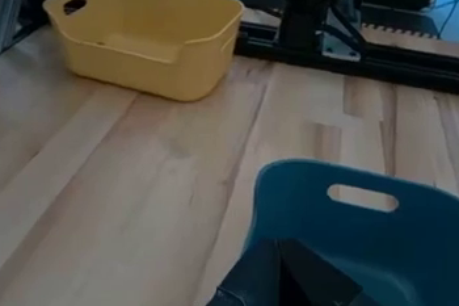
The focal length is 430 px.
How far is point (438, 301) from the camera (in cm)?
27.7
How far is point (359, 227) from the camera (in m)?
0.303
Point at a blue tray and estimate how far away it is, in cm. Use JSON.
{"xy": [417, 251], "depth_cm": 29.5}
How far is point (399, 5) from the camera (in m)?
2.928
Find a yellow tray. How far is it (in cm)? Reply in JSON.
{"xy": [150, 33], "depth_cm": 55.7}
